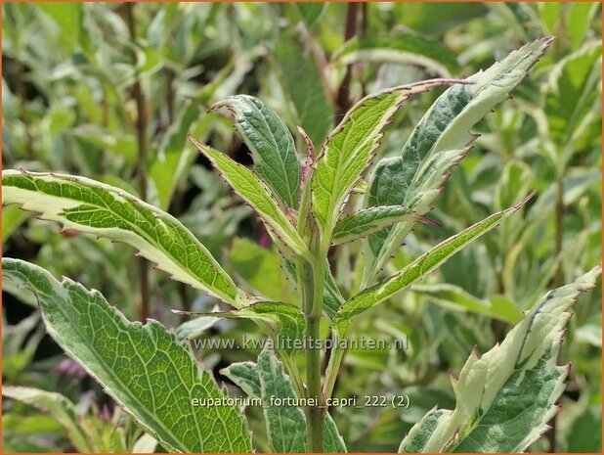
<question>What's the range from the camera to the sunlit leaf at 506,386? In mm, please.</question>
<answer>Around 289mm</answer>
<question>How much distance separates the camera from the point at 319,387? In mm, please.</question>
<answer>Around 282mm</answer>
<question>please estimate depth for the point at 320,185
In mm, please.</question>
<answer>Around 275mm</answer>
